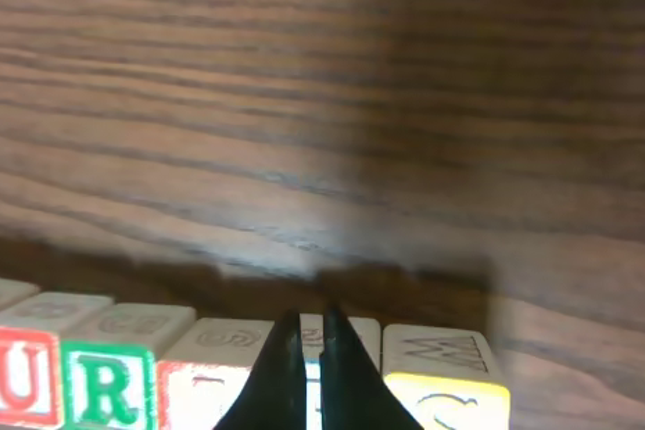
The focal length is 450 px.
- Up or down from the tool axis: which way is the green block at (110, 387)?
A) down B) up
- A
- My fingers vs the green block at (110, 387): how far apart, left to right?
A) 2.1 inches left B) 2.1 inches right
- A
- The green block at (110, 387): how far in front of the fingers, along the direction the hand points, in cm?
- 1.8 centimeters
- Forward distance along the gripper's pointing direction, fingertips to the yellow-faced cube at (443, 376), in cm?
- 0.9 centimeters
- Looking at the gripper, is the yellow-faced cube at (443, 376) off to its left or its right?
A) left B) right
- B
